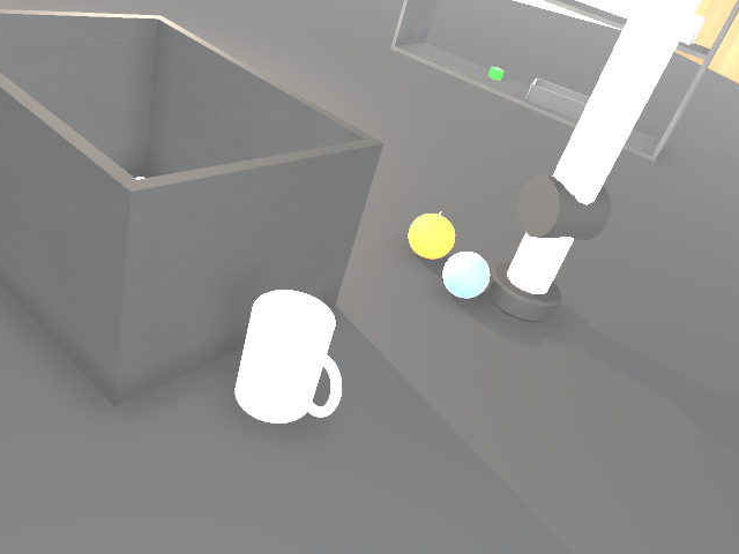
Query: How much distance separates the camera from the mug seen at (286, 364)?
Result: 22.2 inches
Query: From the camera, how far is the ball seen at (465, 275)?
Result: 33.2 inches
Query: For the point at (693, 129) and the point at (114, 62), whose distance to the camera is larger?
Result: the point at (693, 129)
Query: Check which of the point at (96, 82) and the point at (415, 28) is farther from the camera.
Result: the point at (415, 28)
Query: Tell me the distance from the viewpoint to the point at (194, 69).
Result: 32.0 inches
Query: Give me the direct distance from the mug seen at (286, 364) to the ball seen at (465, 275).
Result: 14.0 inches
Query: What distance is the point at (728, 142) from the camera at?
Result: 89.5 inches
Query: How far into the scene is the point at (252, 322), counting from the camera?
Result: 22.3 inches
